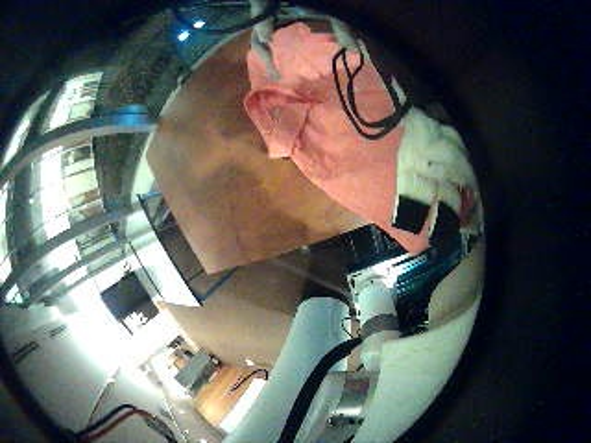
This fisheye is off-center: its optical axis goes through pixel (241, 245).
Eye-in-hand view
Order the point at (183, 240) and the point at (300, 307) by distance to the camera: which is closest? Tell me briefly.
The point at (300, 307), it seems.
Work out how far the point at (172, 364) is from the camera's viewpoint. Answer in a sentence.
The camera is 5.05 m from the point at (172, 364).
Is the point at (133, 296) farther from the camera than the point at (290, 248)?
Yes
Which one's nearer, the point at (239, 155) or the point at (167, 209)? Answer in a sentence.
The point at (239, 155) is closer.
